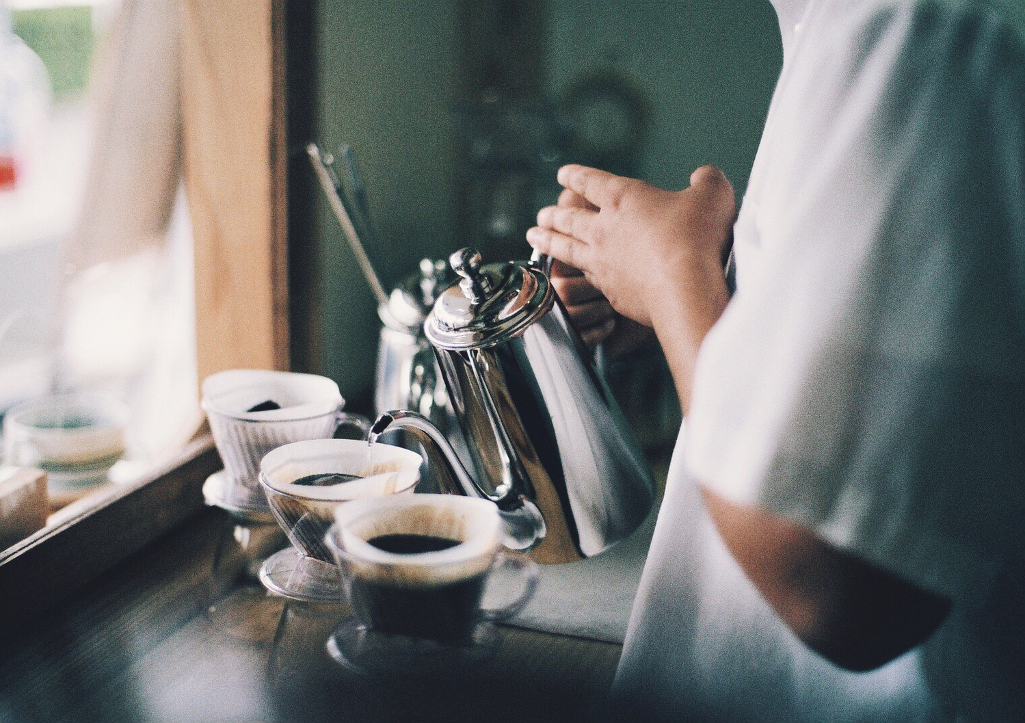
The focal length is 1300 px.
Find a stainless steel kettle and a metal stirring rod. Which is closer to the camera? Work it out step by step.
Stainless steel kettle: at (530, 414), depth ≈ 79.4 cm
Metal stirring rod: at (345, 221), depth ≈ 106.7 cm
Depths: 79.4 < 106.7
Closer to the camera: stainless steel kettle
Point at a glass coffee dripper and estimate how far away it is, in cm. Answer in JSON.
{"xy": [265, 429], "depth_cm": 84.7}
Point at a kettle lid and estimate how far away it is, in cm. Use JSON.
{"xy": [487, 303], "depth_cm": 78.3}
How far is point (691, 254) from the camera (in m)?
0.71
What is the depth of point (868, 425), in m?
0.60
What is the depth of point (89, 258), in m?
1.05
